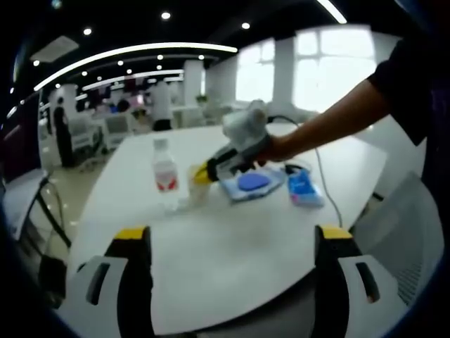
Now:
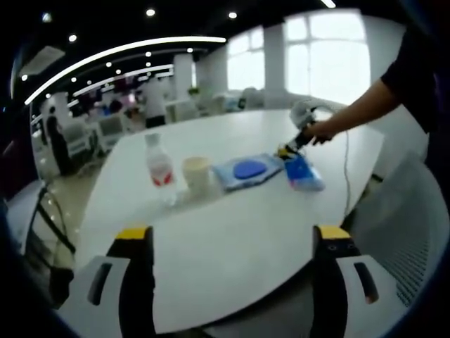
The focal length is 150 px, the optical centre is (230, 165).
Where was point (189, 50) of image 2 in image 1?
[200, 57]
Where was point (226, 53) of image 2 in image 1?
[236, 64]
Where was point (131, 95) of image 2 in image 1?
[140, 96]
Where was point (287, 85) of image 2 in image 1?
[294, 100]
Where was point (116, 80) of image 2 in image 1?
[126, 79]
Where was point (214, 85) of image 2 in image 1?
[222, 94]
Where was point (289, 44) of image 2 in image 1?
[299, 58]
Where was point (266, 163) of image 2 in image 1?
[269, 176]
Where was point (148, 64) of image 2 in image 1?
[158, 67]
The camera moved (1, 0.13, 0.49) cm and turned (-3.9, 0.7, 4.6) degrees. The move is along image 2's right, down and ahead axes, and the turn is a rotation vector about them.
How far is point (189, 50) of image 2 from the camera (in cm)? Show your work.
In image 1: (200, 57)
Lens distortion: too large to triangulate
Depth by eye ≈ 436.1 cm
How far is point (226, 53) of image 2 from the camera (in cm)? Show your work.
In image 1: (236, 64)
Lens distortion: too large to triangulate
Depth by eye ≈ 406.7 cm
